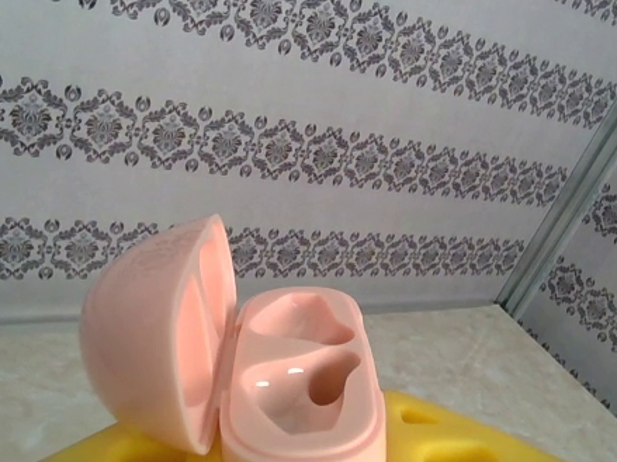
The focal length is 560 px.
(1) Estimate the camera's range to the pink case at pixel [297, 414]. No need to be exact.
Solution: approximately 8 cm
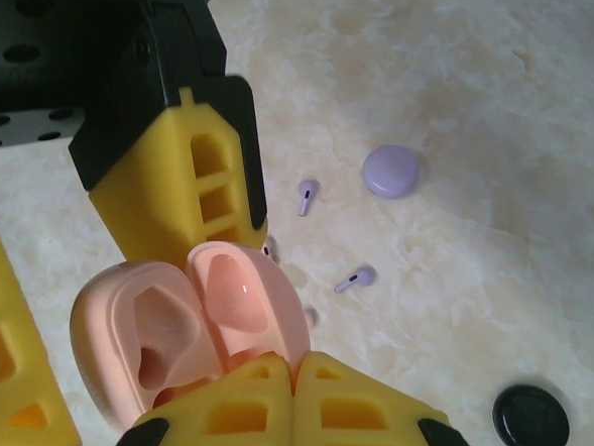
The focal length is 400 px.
(2) Estimate the camera's range to the black round case at pixel [530, 420]. No need to be exact.
Solution: approximately 28 cm
